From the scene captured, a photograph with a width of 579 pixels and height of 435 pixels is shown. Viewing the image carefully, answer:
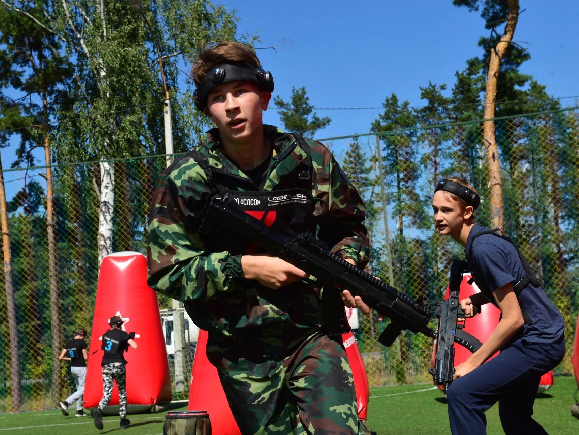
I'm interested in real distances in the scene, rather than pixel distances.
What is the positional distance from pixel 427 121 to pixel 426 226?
795 inches

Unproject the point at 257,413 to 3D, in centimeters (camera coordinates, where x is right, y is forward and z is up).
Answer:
(-10, 222, -64)

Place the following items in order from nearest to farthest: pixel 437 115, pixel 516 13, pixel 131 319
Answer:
pixel 131 319 < pixel 516 13 < pixel 437 115

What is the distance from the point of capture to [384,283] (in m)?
2.37

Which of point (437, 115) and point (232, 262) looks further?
point (437, 115)

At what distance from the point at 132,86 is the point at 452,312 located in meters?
15.3

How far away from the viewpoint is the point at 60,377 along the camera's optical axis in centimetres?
1257

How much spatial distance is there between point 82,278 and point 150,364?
4.07 m

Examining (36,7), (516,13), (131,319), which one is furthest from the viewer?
(36,7)

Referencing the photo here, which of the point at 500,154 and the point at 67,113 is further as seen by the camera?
the point at 67,113

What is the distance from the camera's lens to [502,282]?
3287mm

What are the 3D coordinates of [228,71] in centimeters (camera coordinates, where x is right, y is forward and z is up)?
(-21, 231, 50)

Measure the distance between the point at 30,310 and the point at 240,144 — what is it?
37.5 feet

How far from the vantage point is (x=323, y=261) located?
2223mm

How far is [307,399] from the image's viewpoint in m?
2.15

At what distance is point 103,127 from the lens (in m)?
17.0

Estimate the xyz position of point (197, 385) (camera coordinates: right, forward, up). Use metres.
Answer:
(-0.78, 5.72, -1.41)

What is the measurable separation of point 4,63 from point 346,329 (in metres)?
22.5

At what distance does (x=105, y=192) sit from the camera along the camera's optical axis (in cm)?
1204

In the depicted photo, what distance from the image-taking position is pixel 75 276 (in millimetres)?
12798

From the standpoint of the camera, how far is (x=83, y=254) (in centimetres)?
1295

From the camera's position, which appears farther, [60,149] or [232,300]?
[60,149]

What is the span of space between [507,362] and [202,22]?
17408mm
